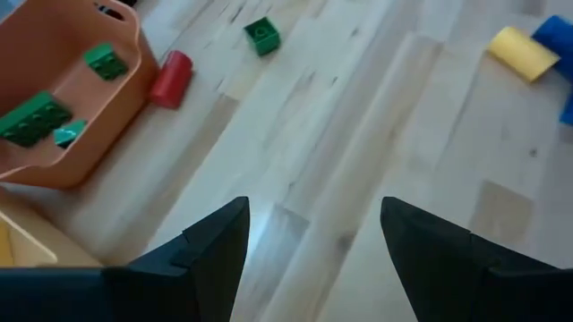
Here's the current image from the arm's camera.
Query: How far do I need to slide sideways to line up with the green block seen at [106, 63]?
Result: 22.4 centimetres to the left, approximately.
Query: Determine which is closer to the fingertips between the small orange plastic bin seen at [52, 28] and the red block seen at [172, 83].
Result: The red block is the nearer one.
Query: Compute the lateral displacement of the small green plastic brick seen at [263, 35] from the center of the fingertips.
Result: It's 4.1 centimetres to the left.
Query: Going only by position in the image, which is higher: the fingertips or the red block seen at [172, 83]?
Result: In the image, the red block seen at [172, 83] appears higher than the fingertips.
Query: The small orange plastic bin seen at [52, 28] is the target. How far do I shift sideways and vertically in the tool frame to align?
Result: Move the gripper 28.4 centimetres to the left and 9.0 centimetres up.
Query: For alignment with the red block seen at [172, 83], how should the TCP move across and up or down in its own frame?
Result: Aligning the claw with the red block seen at [172, 83] in the tool frame takes 14.2 centimetres to the left and 3.0 centimetres up.
